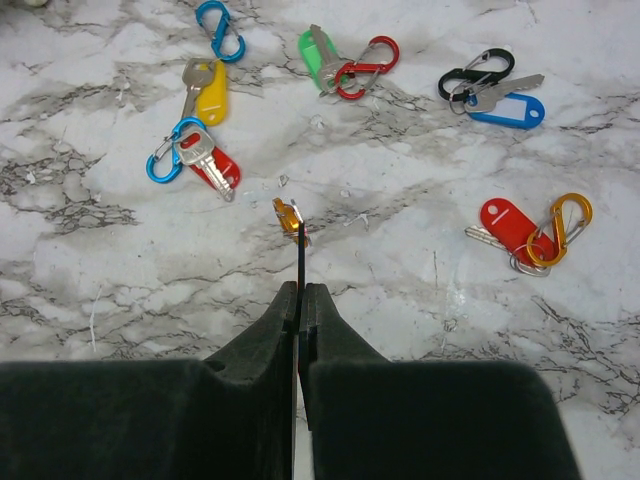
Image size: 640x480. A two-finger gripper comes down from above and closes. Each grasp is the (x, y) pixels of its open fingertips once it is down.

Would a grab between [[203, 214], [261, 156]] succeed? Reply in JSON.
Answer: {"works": false, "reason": "slips"}

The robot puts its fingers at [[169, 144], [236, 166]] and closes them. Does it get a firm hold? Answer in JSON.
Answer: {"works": false, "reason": "slips"}

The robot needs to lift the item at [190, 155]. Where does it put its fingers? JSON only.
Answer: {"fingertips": [[184, 180], [227, 135]]}

